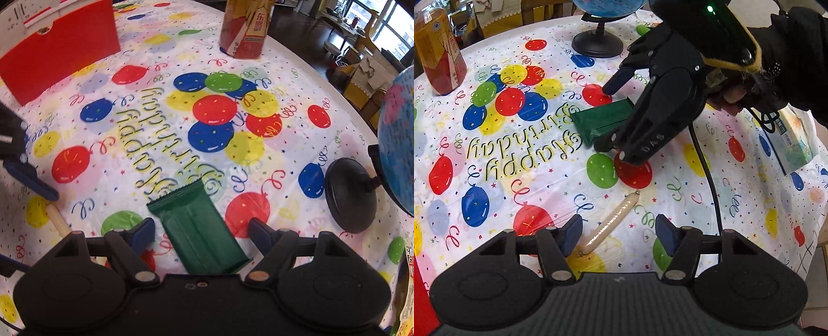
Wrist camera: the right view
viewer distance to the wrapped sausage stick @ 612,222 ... 19.2 cm
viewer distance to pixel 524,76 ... 24.7 cm
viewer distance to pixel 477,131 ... 19.7 cm
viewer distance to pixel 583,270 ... 16.8 cm
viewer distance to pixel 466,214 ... 15.8 cm
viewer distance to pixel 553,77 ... 25.3 cm
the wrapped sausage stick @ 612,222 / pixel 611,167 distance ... 6.2 cm
